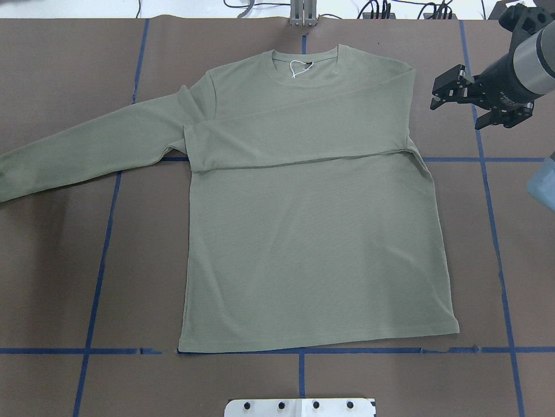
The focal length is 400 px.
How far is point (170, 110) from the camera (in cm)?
93.3
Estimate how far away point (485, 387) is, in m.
0.736
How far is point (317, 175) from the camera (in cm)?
87.8
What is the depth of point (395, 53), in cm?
100.7
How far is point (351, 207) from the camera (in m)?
0.860
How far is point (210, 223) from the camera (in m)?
0.843
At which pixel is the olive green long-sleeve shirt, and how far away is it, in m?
(310, 222), 0.850 m
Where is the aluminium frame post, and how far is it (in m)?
(303, 13), 0.992 m
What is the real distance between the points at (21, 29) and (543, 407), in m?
1.443
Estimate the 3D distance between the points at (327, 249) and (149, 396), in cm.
42.3
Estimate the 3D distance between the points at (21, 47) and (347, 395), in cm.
110.6
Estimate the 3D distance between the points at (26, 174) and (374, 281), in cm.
77.7
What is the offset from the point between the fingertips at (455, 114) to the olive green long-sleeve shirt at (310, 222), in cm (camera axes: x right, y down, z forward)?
-25.2, 19.2, 14.9
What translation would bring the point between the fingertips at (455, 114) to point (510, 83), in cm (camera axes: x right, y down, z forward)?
1.4, -0.2, -16.8
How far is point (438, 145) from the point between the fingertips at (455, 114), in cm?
22.1
